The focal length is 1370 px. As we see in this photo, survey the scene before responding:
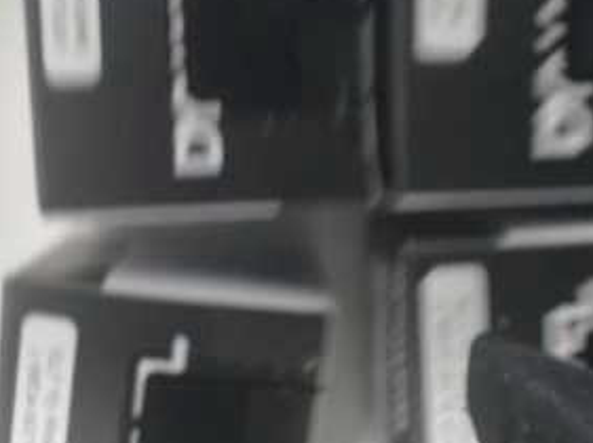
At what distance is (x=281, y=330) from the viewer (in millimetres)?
191

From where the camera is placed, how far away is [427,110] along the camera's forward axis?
0.631ft

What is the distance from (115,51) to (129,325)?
0.04 metres

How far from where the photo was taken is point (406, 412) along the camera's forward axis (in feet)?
0.64

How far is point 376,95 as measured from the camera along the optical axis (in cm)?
19.6

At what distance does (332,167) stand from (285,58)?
0.054 ft

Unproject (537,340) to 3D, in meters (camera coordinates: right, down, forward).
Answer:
(0.033, 0.017, 0.192)

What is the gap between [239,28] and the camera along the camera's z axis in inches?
7.58

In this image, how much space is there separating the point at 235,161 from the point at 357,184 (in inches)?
0.69

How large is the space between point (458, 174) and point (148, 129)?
1.72 inches

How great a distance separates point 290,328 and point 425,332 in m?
0.02

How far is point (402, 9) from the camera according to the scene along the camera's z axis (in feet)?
0.63

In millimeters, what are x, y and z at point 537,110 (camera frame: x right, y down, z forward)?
(33, -15, 193)

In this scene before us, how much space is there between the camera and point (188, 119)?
0.19m

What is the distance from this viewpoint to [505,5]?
19.2 centimetres

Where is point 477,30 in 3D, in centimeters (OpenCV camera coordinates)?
(2.4, -2.6, 19.2)

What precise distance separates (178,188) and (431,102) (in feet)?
0.12

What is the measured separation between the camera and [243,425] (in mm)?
191
